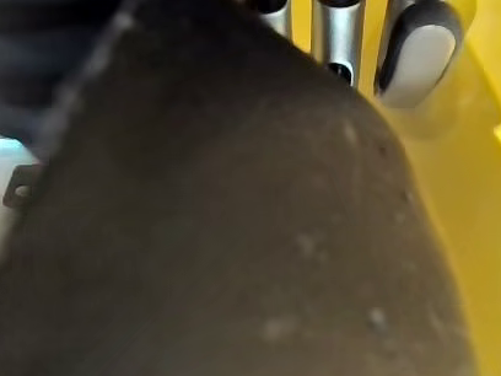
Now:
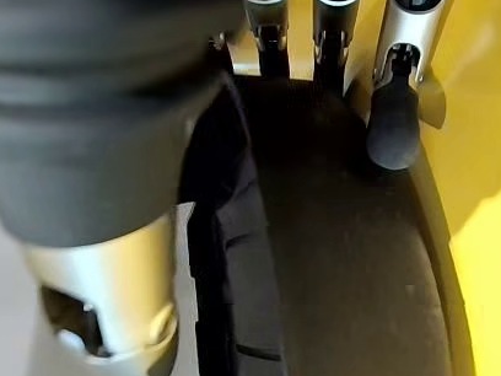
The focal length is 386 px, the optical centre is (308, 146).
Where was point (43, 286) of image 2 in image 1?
on the gripper
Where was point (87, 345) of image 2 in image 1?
on the gripper
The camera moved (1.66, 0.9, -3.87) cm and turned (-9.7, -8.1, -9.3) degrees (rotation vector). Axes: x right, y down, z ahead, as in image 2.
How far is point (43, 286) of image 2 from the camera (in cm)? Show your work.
In image 1: it moves with the camera, so can't triangulate
Depth by eye ≈ 7.3 cm
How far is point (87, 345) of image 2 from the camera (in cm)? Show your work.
In image 1: it moves with the camera, so can't triangulate
Depth by eye ≈ 7.9 cm
